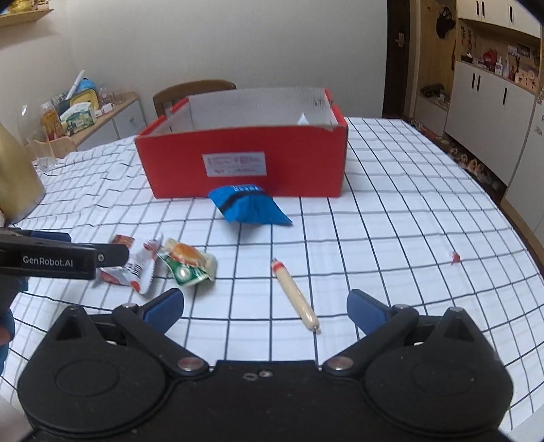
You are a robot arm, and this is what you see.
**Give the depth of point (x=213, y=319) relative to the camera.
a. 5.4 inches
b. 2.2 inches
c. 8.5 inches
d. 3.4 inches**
c. 8.5 inches

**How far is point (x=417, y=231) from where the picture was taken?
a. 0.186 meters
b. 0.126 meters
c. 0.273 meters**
c. 0.273 meters

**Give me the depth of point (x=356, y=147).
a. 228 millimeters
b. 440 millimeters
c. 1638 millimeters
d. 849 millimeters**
b. 440 millimeters

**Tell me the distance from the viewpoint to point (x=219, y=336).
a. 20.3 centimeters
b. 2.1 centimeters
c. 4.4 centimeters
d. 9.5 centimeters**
a. 20.3 centimeters

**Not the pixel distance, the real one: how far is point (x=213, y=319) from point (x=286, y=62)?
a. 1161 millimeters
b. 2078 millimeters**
a. 1161 millimeters

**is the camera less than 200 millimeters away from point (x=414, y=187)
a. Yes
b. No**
b. No

